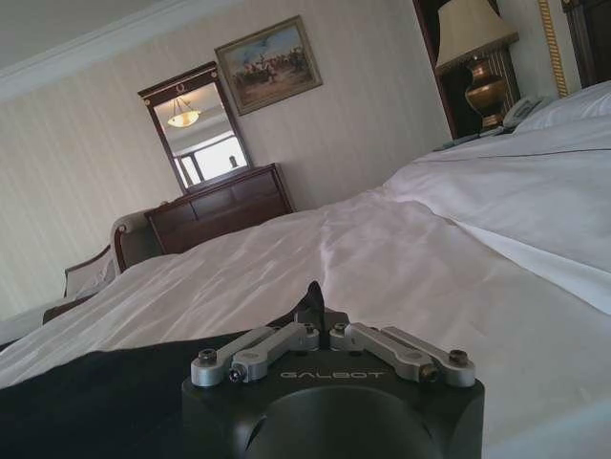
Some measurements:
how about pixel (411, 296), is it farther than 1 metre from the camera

no

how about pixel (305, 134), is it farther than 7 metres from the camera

no

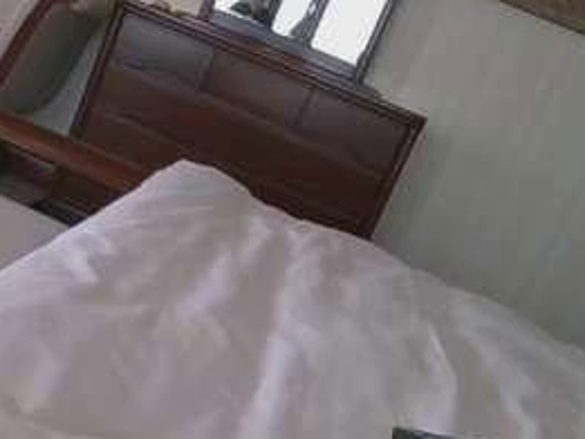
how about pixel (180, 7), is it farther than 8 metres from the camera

no

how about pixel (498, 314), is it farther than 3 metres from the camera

no

